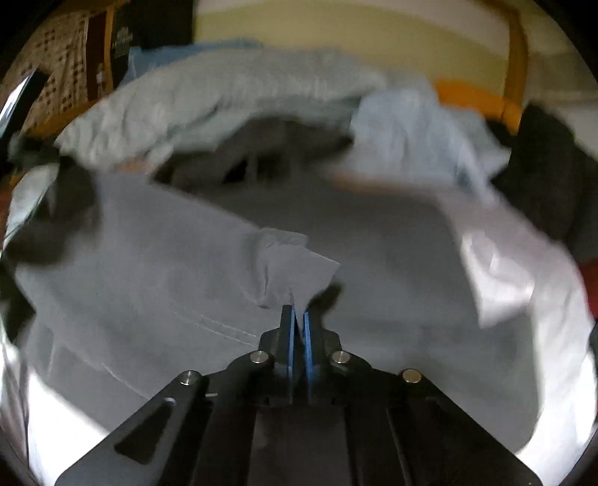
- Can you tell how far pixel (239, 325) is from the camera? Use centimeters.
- 13.7 cm.
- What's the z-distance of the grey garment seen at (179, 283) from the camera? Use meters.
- 0.148 m.
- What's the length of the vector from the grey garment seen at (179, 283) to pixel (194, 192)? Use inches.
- 6.0 in.
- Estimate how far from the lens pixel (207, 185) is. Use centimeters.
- 25.7 cm.
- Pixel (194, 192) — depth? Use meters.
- 0.258 m.
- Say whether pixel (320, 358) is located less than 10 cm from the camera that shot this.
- Yes.
